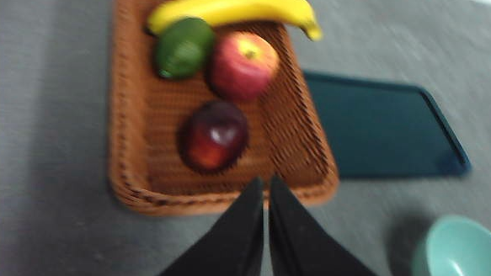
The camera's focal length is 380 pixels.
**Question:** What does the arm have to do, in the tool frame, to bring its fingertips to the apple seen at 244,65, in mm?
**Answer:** 23 millimetres to the left, 33 millimetres down and 263 millimetres forward

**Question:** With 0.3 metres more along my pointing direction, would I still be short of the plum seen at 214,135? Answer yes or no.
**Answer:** No

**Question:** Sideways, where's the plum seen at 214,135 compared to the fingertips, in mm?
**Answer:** 46 millimetres to the left

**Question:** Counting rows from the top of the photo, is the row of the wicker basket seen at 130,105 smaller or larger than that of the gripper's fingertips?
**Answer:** Smaller

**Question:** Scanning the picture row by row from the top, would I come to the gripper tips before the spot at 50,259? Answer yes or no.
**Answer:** Yes

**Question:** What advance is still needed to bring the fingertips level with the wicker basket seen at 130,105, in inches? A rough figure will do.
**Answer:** 8 inches

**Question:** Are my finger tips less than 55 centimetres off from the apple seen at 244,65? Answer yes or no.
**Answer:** Yes

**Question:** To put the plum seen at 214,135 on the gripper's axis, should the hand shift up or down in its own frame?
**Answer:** Down

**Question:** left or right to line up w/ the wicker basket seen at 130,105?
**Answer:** Left

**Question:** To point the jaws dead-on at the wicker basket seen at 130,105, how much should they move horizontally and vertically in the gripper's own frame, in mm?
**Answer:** 115 millimetres to the left and 48 millimetres down

